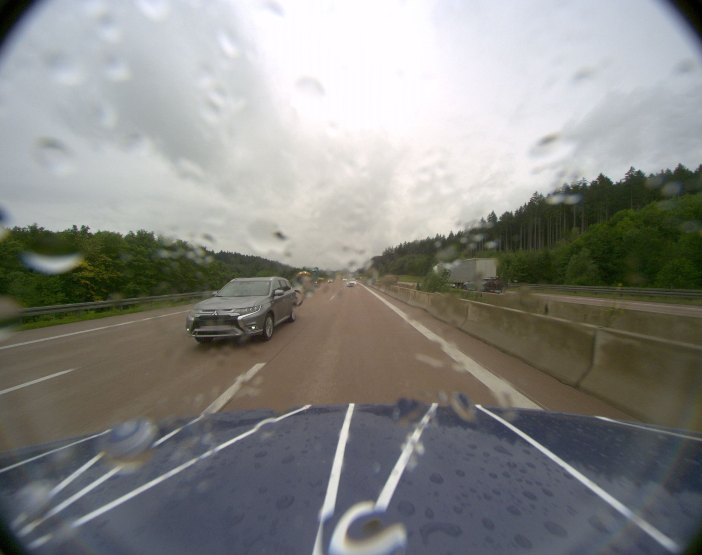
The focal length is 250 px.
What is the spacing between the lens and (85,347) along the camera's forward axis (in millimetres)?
6786

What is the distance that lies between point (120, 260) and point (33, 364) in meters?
48.2

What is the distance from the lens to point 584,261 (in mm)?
40644

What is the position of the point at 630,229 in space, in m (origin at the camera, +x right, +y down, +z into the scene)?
(44.79, -8.19, 39.70)

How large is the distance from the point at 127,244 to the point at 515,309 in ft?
186

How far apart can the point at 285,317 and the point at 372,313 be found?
14.2 ft

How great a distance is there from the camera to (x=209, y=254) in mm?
66888

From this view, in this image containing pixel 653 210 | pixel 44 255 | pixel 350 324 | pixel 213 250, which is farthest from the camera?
pixel 213 250

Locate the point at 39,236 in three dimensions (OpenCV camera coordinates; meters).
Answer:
(-44.04, -6.09, 34.75)

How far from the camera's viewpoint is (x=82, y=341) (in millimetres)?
7496

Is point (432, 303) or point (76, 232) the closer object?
point (432, 303)

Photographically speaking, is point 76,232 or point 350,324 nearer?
point 350,324

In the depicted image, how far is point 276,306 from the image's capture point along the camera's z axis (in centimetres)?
716

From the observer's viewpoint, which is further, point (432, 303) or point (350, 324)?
point (432, 303)

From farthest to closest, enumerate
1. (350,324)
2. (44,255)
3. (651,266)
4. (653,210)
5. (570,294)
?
1. (653,210)
2. (44,255)
3. (651,266)
4. (570,294)
5. (350,324)

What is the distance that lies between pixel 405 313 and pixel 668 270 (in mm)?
35704

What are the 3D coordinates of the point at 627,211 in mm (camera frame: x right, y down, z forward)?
(46470, -11547, 41619)

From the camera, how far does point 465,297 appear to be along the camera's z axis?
38.2 feet

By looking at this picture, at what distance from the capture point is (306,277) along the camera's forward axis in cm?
4580

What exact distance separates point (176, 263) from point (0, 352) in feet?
183

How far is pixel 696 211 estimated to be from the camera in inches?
1445

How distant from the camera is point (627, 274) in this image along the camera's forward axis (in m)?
32.4

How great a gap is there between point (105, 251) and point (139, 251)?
515 cm
